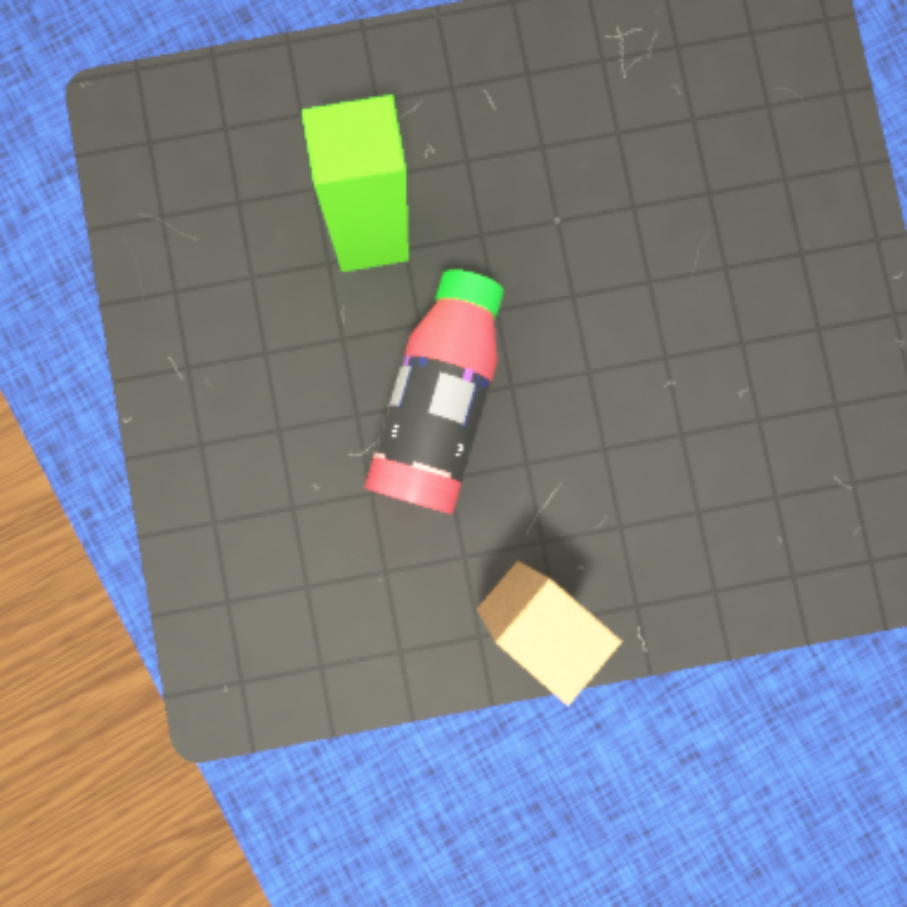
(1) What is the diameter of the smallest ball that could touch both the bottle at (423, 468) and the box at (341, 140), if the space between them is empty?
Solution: 21 mm
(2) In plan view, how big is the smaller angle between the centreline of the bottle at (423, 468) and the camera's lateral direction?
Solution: 74 deg
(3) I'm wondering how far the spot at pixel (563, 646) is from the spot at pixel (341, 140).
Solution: 203 mm
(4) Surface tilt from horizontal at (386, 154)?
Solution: 0 deg
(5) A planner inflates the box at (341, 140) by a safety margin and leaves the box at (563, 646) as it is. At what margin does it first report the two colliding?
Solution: 159 mm
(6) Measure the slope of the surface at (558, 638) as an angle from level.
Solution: 0 deg
